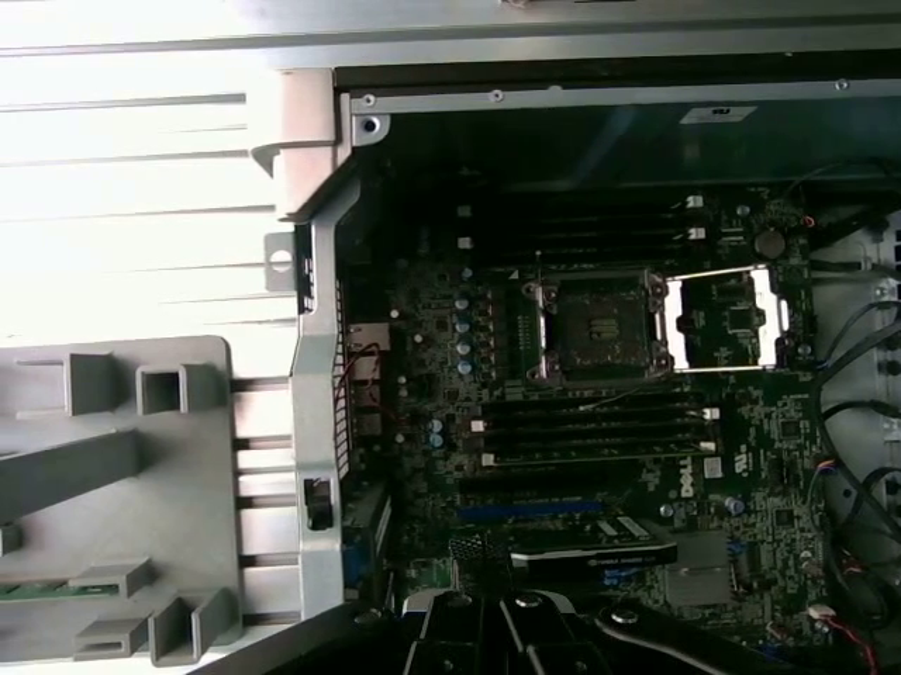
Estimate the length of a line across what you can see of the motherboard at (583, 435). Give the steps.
Physical size ≈ 25.6 cm
Edges: (575, 204), (590, 598)
Apparent size = sqrt((590 - 575)^2 + (598 - 204)^2) = 394 px
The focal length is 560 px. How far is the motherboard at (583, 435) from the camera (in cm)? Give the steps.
Depth = focal length * physical size / apparent size = 560 * 25.6 / 394 = 36.4 cm
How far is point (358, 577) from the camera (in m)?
0.245
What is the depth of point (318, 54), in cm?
38.8
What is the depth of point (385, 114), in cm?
21.7
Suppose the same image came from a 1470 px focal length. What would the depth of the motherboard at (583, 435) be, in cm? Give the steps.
Depth = focal length * physical size / apparent size = 1470 * 25.6 / 394 = 95.5 cm
